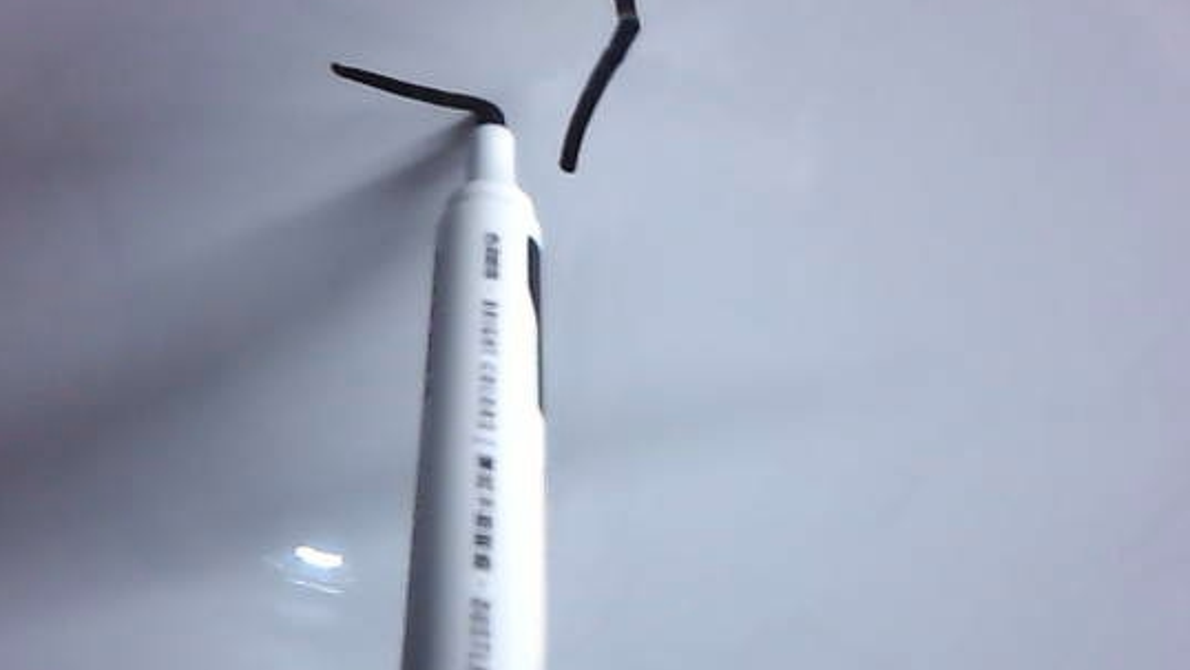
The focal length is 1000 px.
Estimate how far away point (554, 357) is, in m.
0.193
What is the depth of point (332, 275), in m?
0.191
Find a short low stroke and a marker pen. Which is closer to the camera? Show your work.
Short low stroke: at (414, 89), depth ≈ 16.1 cm
Marker pen: at (474, 540), depth ≈ 10.6 cm
Compare the depths: 10.6 < 16.1
Closer to the camera: marker pen
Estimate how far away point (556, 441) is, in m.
0.208
